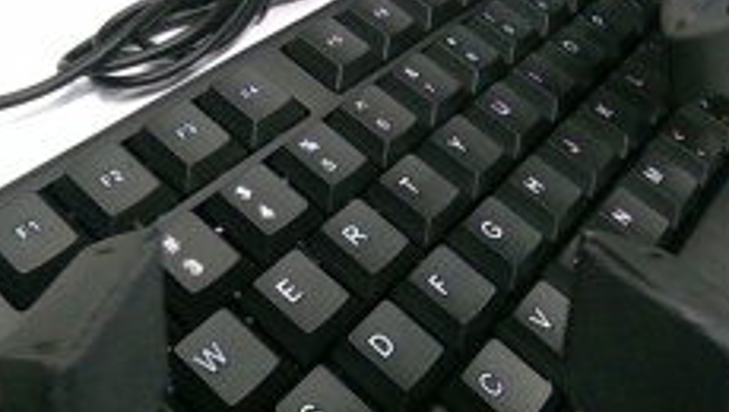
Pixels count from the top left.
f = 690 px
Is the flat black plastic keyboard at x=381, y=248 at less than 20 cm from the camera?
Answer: Yes.
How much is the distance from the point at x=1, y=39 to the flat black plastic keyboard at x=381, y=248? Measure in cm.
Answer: 11.8 cm.
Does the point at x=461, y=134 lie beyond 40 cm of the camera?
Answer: No.
